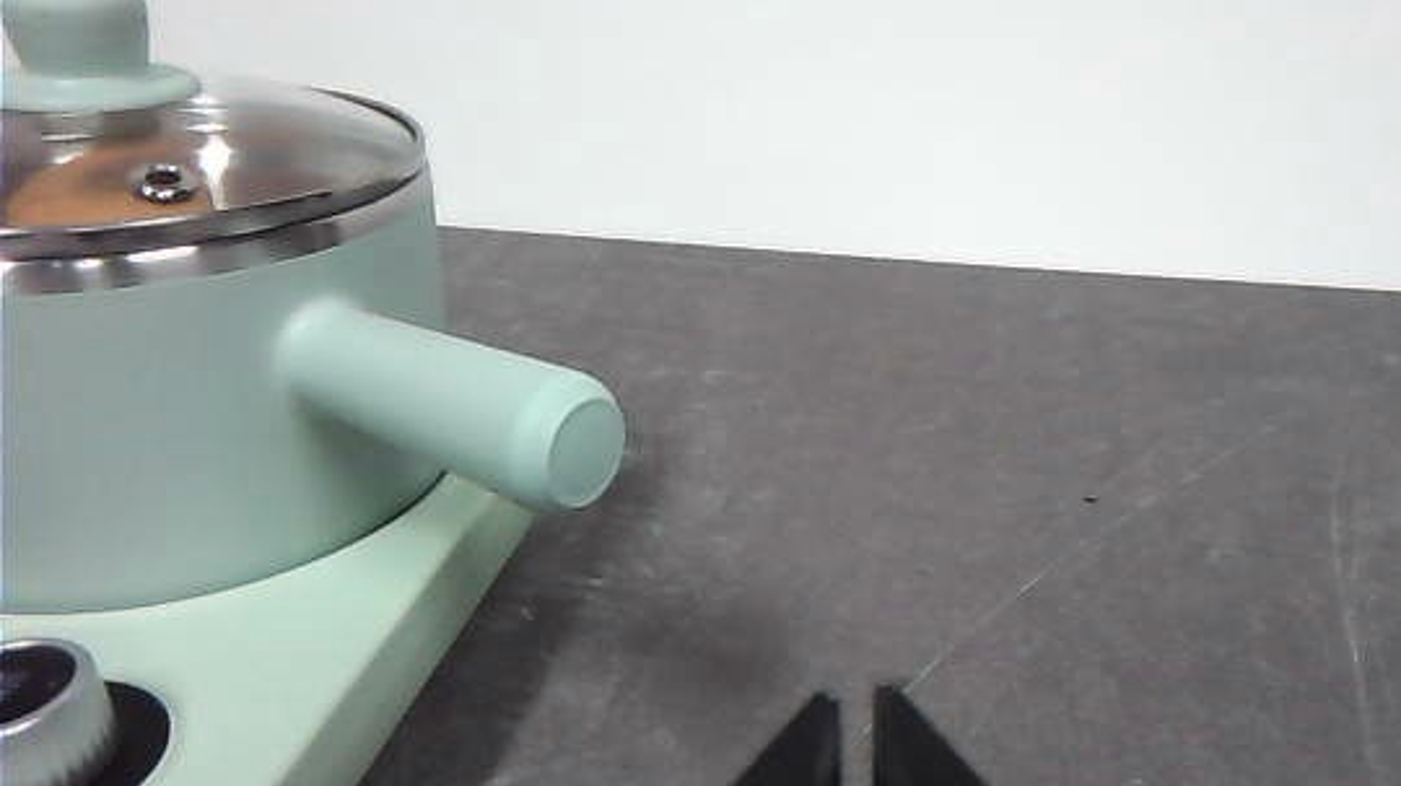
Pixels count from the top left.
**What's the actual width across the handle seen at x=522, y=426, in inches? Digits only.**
1.1

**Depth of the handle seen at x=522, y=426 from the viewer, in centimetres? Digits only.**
24.1

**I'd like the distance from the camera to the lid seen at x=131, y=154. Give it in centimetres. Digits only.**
27.1

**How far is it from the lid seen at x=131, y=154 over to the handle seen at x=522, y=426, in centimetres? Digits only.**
12.1

